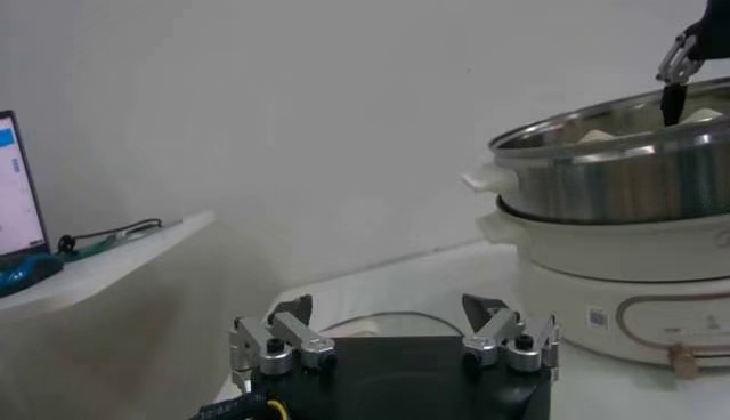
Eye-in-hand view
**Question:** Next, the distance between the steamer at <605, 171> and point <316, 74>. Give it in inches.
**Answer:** 21.5

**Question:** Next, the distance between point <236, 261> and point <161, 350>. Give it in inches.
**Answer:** 12.1

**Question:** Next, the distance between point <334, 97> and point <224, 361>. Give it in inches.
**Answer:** 25.5

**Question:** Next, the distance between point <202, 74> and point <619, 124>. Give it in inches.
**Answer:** 28.0

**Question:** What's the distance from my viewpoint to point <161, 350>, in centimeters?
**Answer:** 87.8

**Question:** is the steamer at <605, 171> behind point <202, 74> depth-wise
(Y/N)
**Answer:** N

